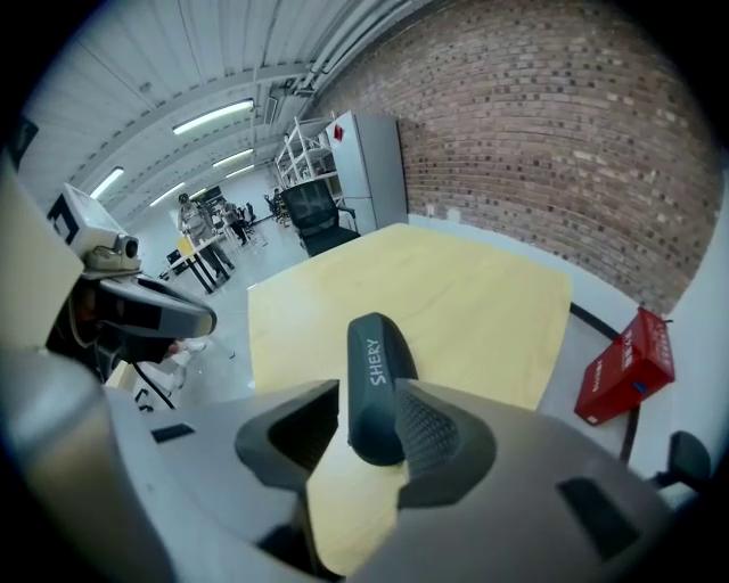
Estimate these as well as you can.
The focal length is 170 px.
Operator: how much farther is the point at (238, 314) compared to the point at (313, 430)
Answer in a sentence.
Robot: The range offset of the point at (238, 314) beyond the point at (313, 430) is 159.9 cm.
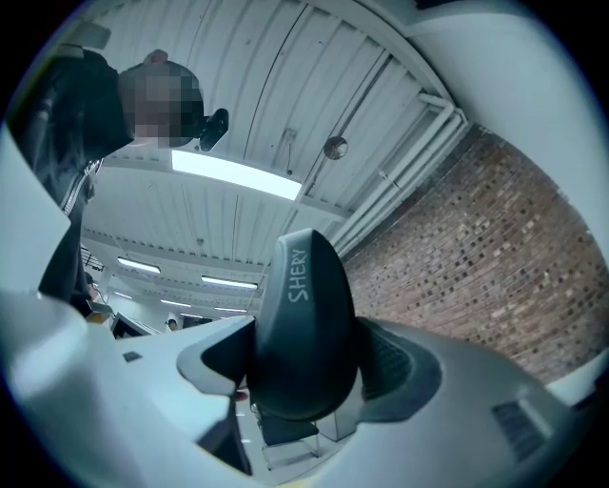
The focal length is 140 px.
Operator: how much farther is the point at (189, 251) compared to the point at (255, 145)
Answer in a sentence.
Robot: The range offset of the point at (189, 251) beyond the point at (255, 145) is 114.8 cm.
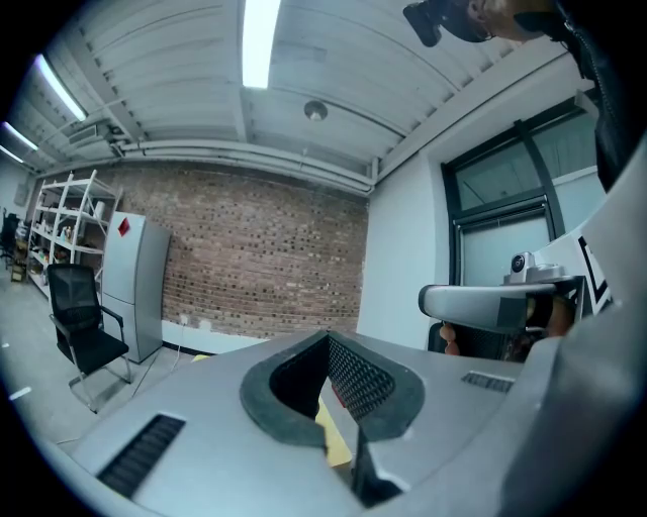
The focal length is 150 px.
Operator: how much farther is the point at (303, 328) compared to the point at (402, 228)
Answer in a sentence.
Robot: The range offset of the point at (303, 328) beyond the point at (402, 228) is 29.4 cm.
